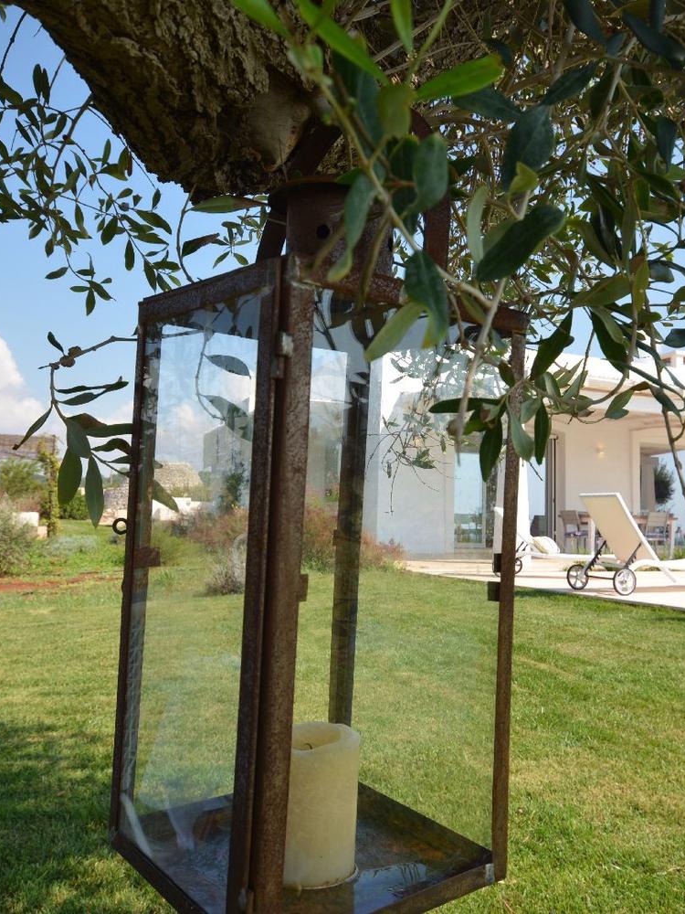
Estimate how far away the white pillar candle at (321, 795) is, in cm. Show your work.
Edges: (325, 721), (319, 889)
Real span: about 21.3 cm
Span in pixels = sqrt((325 - 319)^2 + (889 - 721)^2) = 168 px
Focal length: about 780 px
Distance = focal length * real span / span in pixels = 780 * 21.3 / 168 = 98.9 cm
